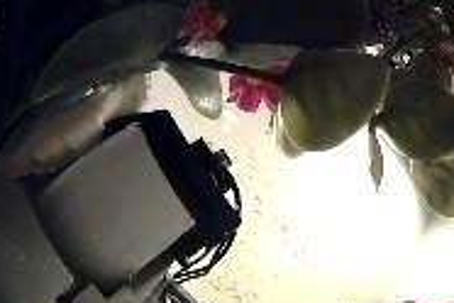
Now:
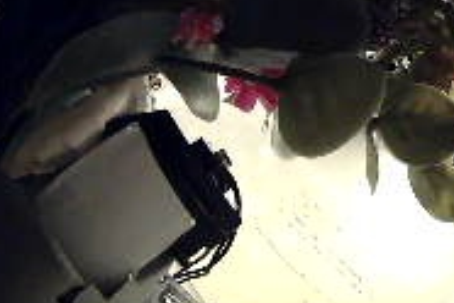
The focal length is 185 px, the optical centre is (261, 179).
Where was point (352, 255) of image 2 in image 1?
[297, 224]
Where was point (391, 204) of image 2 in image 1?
[344, 175]
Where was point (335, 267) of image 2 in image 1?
[278, 235]
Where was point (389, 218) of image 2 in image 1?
[340, 190]
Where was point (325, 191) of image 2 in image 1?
[275, 155]
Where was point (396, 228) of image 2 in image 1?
[347, 201]
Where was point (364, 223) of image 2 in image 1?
[313, 192]
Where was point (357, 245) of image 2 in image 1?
[303, 214]
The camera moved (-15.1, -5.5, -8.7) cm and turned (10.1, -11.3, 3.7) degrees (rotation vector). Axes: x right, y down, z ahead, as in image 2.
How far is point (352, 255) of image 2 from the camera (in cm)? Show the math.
In image 1: (297, 224)
Lens distortion: too large to triangulate
Depth by eye ≈ 124.2 cm
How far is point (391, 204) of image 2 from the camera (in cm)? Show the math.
In image 1: (344, 175)
Lens distortion: too large to triangulate
Depth by eye ≈ 146.1 cm
